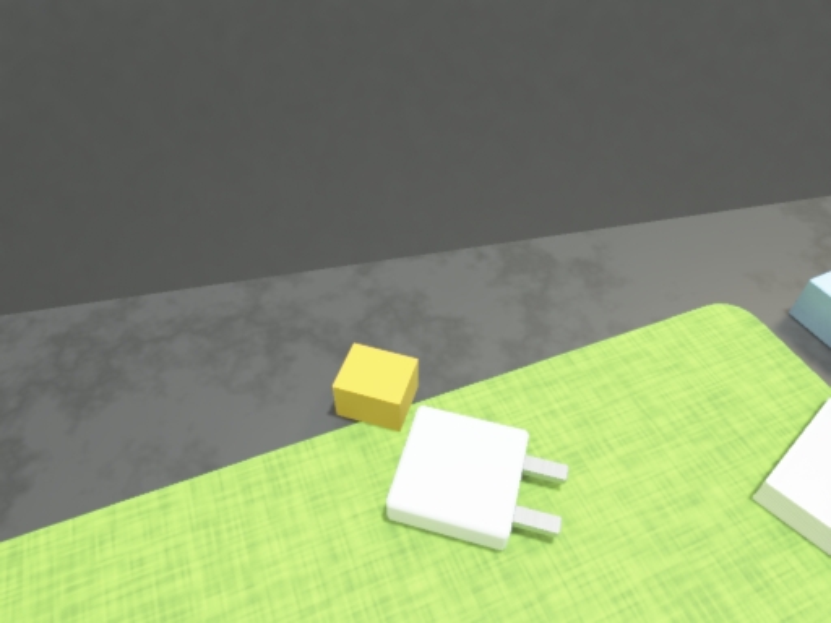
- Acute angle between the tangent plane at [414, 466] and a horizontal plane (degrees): 0
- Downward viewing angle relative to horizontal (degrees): 47
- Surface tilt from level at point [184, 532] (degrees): 0
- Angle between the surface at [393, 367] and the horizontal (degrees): 0
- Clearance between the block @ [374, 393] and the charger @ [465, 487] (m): 0.006
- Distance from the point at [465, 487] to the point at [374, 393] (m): 0.052
